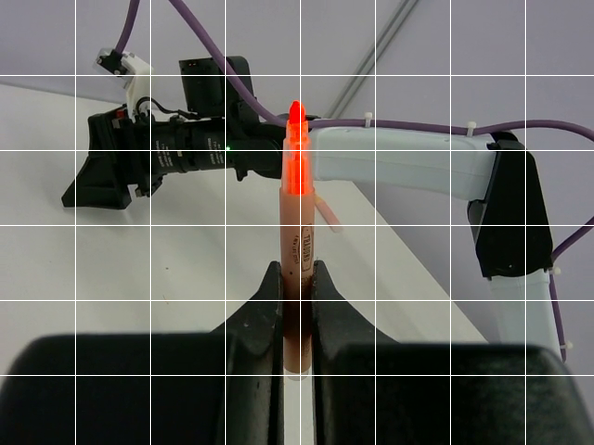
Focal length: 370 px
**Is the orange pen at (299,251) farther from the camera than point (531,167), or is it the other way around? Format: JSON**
{"value": "point (531,167)"}

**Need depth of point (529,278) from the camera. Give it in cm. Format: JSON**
{"value_cm": 34.1}

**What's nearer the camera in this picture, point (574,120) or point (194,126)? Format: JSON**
{"value": "point (194,126)"}

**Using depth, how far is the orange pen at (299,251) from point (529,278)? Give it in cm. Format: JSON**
{"value_cm": 31.6}

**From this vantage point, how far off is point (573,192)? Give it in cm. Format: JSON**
{"value_cm": 66.9}

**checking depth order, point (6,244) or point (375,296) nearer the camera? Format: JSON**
{"value": "point (6,244)"}

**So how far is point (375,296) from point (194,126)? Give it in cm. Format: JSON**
{"value_cm": 41.4}

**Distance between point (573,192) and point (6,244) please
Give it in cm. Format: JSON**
{"value_cm": 86.2}

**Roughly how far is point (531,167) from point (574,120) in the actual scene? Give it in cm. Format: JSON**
{"value_cm": 49.7}

